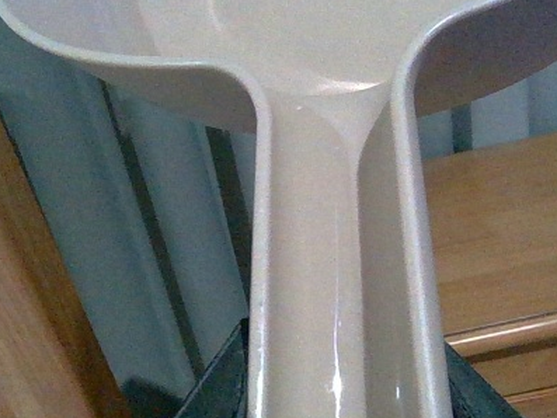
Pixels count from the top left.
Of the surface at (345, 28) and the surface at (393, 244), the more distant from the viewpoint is the surface at (345, 28).
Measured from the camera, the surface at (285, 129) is 4.0in away.
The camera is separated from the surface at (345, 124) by 4.5in.
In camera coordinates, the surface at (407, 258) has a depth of 3.2in.
